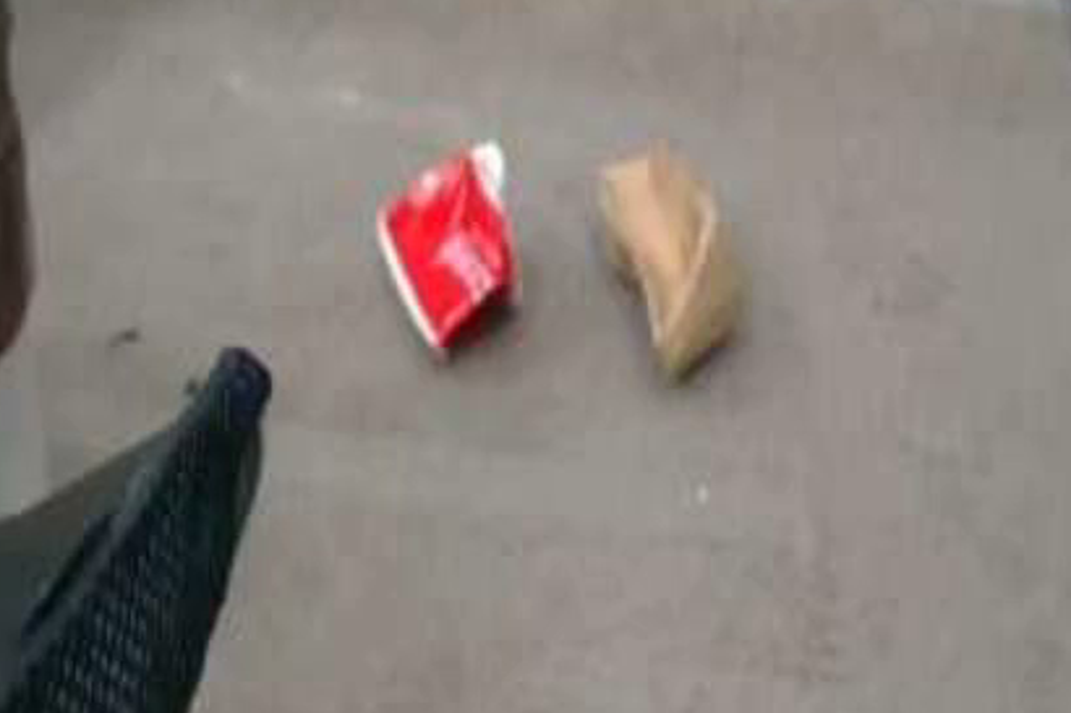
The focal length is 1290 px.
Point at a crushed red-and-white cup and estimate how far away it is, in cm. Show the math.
Pixel: (445, 225)
Edges: (392, 280), (509, 230)
Span in pixels = √((509 − 392)² + (280 − 230)²) = 127 px
Physical span ≈ 9.1 cm
Distance = focal length × physical span / span in pixels = 1290 × 9.1 / 127 = 92.4 cm
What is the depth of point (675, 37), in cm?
131.9
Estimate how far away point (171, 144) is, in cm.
109.6
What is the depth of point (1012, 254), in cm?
104.3
